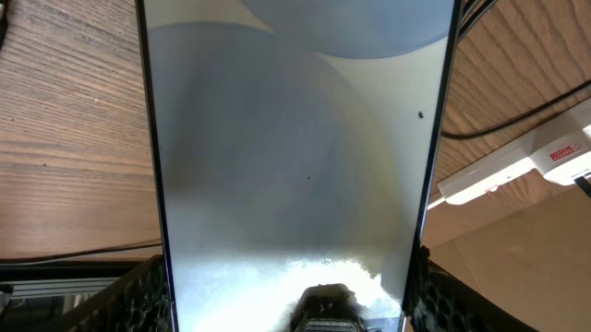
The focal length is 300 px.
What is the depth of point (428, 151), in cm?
7.4
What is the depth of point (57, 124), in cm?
16.9
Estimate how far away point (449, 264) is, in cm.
73.5
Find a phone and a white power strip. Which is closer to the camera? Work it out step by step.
Phone: at (296, 86), depth ≈ 6.7 cm
White power strip: at (550, 150), depth ≈ 29.5 cm
Comparison: 6.7 < 29.5
Closer: phone
